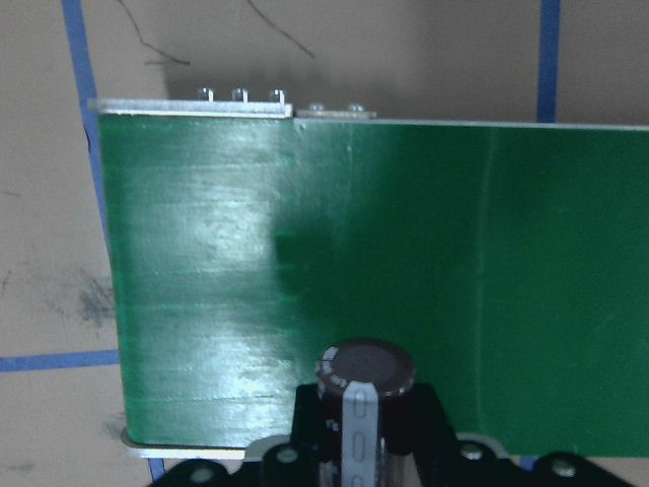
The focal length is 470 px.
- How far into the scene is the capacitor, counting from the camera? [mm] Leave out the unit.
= 136
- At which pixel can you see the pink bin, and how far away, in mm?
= no pink bin in this image
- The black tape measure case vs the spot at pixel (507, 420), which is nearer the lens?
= can't see any black tape measure case
